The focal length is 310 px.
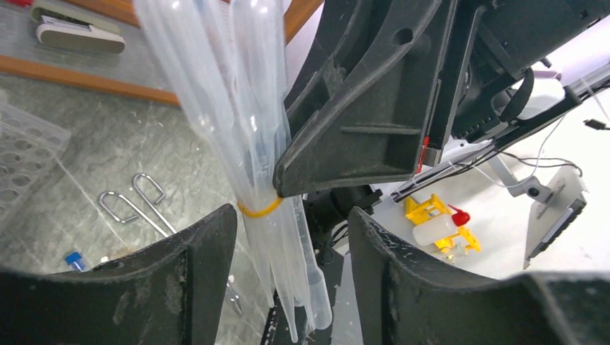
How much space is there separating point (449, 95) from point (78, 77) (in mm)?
468

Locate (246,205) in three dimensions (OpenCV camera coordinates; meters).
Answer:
(-0.020, 0.011, 0.110)

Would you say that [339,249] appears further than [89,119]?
Yes

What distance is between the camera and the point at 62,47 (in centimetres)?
42.6

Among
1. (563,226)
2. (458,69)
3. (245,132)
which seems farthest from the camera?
(563,226)

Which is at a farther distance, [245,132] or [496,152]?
[496,152]

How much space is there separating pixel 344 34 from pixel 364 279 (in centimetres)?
10.5

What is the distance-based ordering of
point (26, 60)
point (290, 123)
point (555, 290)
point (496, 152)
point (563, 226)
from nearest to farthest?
point (555, 290), point (290, 123), point (26, 60), point (563, 226), point (496, 152)

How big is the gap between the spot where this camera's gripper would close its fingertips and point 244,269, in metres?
0.341

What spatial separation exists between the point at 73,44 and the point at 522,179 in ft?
3.160

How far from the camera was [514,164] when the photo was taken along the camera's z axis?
787mm

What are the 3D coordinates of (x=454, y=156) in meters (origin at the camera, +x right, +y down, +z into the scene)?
(0.382, -0.046, 0.783)

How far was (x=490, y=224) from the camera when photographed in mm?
923

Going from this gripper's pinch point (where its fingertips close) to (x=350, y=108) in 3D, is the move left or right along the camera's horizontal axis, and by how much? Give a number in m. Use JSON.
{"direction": "right", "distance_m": 0.024}

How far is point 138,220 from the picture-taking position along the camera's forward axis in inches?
15.45

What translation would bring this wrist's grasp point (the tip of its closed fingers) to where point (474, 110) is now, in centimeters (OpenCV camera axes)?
(13.8, -6.7, 8.9)

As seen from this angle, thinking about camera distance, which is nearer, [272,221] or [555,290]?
[555,290]

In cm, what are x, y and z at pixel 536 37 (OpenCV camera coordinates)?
(13.1, -7.8, 17.3)

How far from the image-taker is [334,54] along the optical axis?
0.450 ft

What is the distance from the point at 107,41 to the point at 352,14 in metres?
0.454

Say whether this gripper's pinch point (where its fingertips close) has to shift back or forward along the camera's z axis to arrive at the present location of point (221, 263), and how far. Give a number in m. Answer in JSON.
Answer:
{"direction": "back", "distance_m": 0.029}

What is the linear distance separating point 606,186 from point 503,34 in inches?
33.39

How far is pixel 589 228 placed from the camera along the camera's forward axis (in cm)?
79.2

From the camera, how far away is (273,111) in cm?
10.3

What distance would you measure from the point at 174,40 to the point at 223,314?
399mm

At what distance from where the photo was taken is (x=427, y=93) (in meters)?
0.140

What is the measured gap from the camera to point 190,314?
0.293 ft
